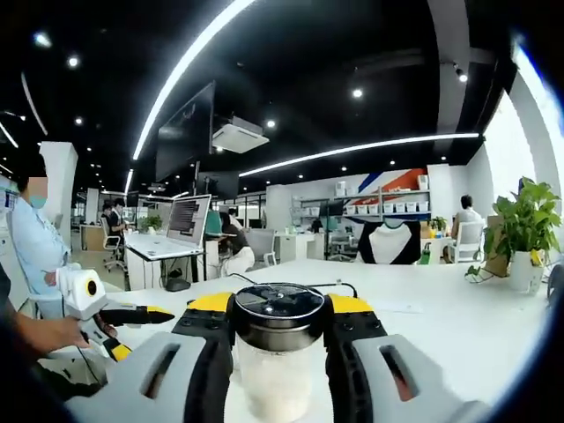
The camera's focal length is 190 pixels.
distance from camera to pixel column 419, row 265?
Roughly 0.76 metres from the viewpoint.

what depth is pixel column 378, row 121 at
Somewhere near 2.94 metres.

Which is nearest the camera out of pixel column 430, row 260 and pixel column 373, row 164?
It looks like pixel column 430, row 260 is nearer.

